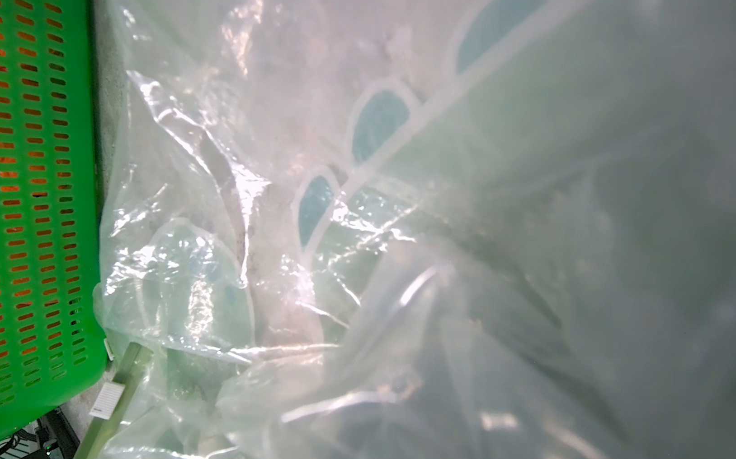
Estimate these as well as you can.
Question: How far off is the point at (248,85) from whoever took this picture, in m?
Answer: 0.112

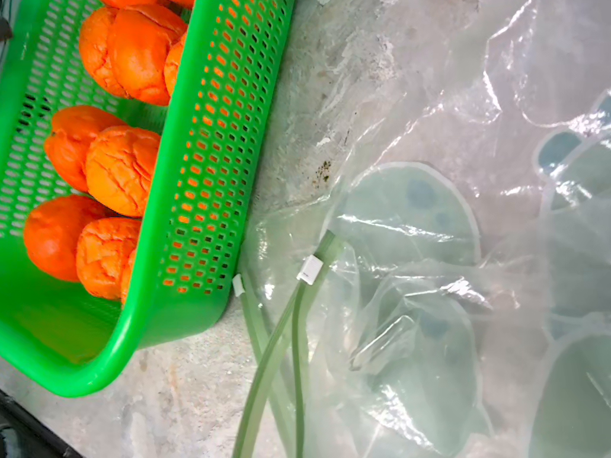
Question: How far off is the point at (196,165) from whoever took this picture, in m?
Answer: 0.245

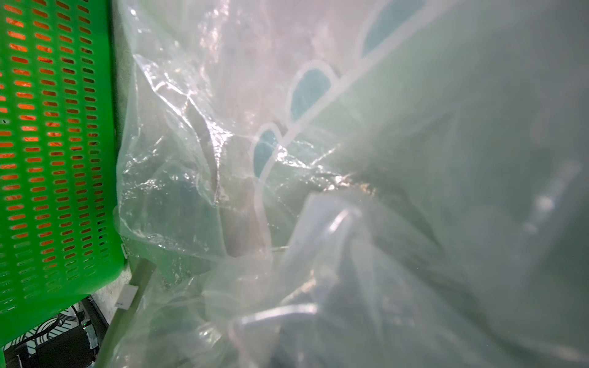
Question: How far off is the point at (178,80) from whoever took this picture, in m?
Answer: 0.126

